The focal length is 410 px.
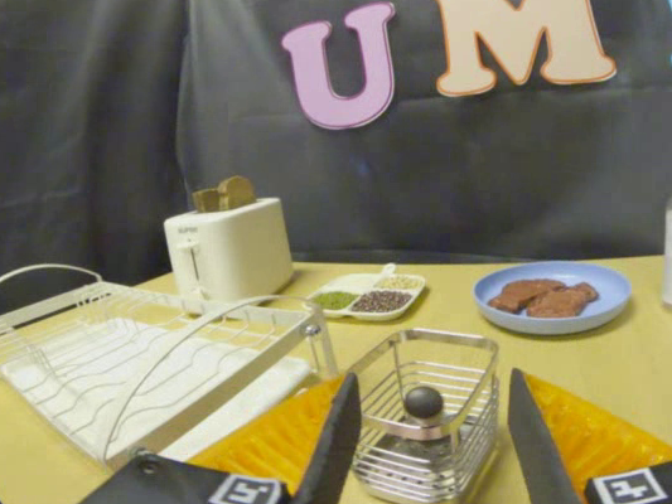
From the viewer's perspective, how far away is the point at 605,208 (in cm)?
64.4

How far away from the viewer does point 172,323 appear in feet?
1.998

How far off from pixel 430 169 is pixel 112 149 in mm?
871

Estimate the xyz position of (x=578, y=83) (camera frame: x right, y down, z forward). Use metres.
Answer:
(0.435, -0.360, 0.608)

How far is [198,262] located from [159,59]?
0.893 metres

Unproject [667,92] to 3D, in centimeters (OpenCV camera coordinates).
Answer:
(58.7, -33.3, 51.6)

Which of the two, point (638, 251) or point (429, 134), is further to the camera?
point (429, 134)

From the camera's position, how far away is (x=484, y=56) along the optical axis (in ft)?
2.239

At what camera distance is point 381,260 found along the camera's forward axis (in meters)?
0.938

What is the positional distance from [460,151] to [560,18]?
38.0 cm

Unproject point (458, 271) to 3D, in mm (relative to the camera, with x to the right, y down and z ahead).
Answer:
(199, 39, 659)

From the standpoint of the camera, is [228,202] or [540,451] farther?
[228,202]

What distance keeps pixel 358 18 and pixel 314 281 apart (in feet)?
2.167

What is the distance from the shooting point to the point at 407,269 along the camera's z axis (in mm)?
727

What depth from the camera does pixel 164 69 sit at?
1077 mm

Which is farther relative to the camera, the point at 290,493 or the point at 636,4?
the point at 636,4

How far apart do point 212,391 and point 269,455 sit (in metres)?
0.172

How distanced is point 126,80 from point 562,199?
3.960 feet

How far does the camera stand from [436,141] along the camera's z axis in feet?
2.588

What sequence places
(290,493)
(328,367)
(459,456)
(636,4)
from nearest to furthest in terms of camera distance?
(290,493) < (459,456) < (328,367) < (636,4)

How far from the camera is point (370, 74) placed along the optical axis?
2.677 feet

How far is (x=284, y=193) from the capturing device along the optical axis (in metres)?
1.015

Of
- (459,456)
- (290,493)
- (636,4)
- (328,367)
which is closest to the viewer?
(290,493)
